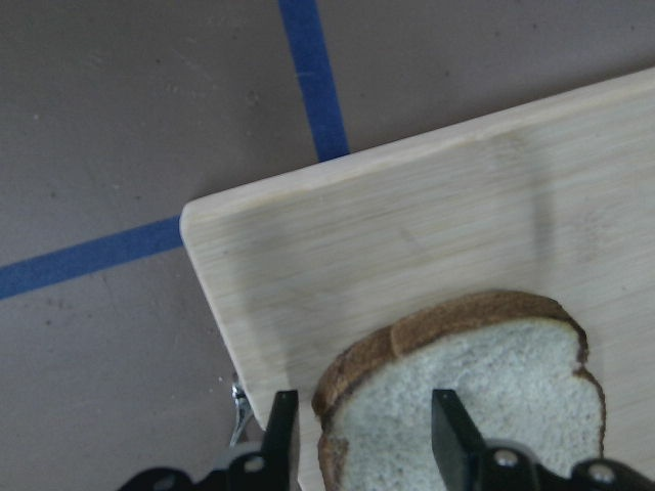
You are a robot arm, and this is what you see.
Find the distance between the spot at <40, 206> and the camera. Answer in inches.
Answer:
5.4 in
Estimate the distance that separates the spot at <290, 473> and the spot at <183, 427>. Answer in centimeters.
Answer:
6.7 cm
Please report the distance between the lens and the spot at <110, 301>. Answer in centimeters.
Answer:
15.1 cm
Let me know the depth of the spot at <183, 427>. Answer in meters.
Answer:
0.175 m
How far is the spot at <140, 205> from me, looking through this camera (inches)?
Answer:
5.5 in
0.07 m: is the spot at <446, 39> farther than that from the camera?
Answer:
yes
